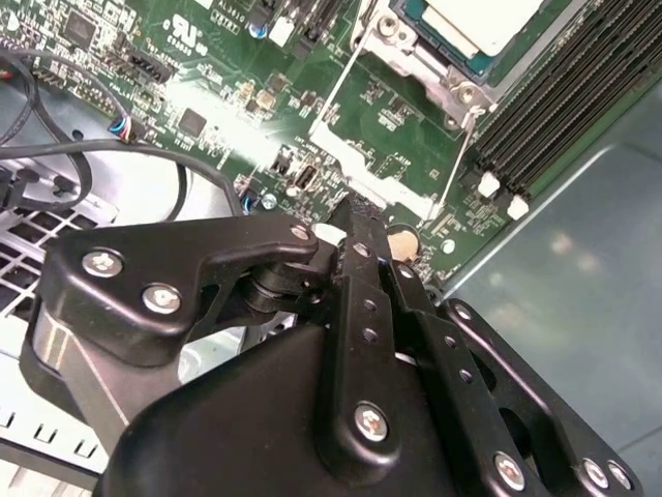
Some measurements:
The camera is separated from the cpu cover at (364, 171) by 8.2 inches.
The distance between the lens and pixel (477, 187) is 8.3 inches.
The distance from the camera to pixel (635, 317) is 9.3 inches.
The 3D distance between the cpu cover at (364, 171) and pixel (596, 446) comes to 5.9 inches.
The extra depth of pixel (57, 121) over pixel (596, 446) is 4.7 inches.
Looking at pixel (389, 429) and pixel (131, 166), the camera sits closer to pixel (389, 429).
Pixel (82, 307) lies at roughly 2.5 inches from the camera.
